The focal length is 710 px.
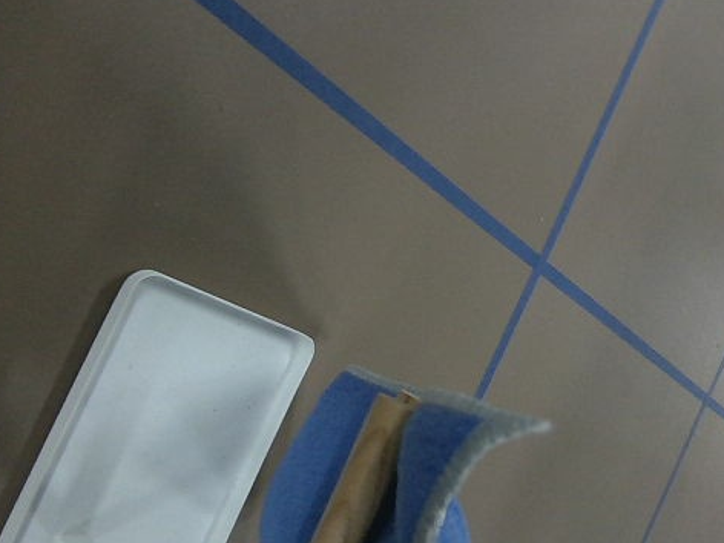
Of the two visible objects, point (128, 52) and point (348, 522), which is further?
point (128, 52)

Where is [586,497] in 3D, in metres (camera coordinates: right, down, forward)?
(0.199, 0.200, 0.633)

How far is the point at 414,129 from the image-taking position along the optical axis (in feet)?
1.237

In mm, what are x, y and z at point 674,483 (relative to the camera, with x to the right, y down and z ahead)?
(332, 226, 763)

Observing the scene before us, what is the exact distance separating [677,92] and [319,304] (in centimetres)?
35.4

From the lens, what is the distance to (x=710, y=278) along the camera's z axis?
0.683m

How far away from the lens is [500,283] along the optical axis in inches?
18.24

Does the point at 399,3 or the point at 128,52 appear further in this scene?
the point at 399,3

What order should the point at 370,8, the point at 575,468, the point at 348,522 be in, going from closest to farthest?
the point at 348,522 < the point at 370,8 < the point at 575,468

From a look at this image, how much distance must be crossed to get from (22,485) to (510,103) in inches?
12.66

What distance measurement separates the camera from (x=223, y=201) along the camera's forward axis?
0.312 meters

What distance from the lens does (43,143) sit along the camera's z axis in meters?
0.256

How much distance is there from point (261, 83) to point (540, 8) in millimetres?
196

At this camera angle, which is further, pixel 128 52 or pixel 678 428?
pixel 678 428

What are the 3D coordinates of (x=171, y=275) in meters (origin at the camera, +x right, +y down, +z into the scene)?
(-0.082, 0.002, 0.303)

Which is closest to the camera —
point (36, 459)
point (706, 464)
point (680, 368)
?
point (36, 459)

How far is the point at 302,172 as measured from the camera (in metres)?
0.336

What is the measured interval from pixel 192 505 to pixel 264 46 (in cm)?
21.5

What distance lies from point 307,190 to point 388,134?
56 millimetres

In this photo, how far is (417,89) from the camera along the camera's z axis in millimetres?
371

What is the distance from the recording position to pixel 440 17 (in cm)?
36.9

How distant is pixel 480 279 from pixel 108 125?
0.833 feet

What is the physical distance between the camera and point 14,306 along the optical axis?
0.863ft
